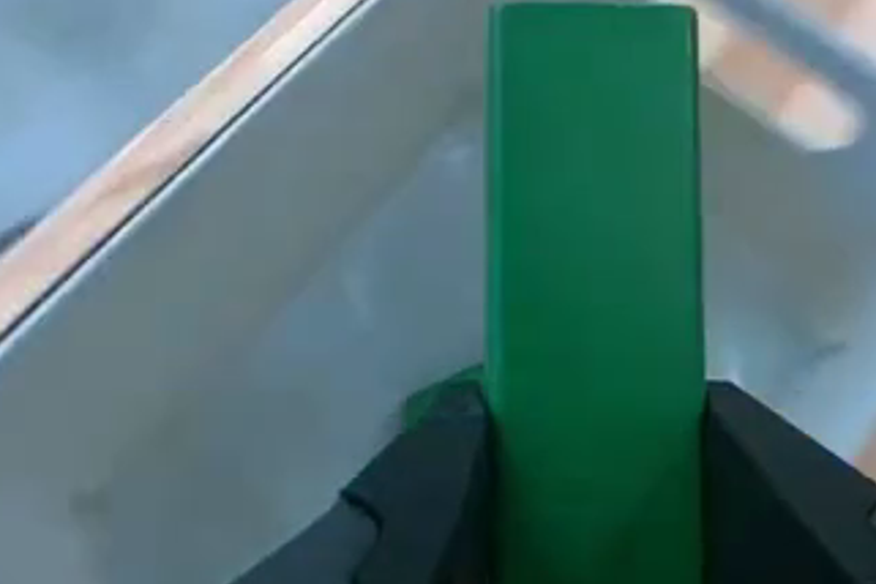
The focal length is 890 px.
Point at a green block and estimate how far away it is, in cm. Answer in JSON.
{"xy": [593, 66], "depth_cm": 9.4}
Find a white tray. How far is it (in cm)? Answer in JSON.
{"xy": [143, 443], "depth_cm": 20.9}
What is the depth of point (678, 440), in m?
0.090
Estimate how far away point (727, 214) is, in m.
0.247
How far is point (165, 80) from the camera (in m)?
1.149
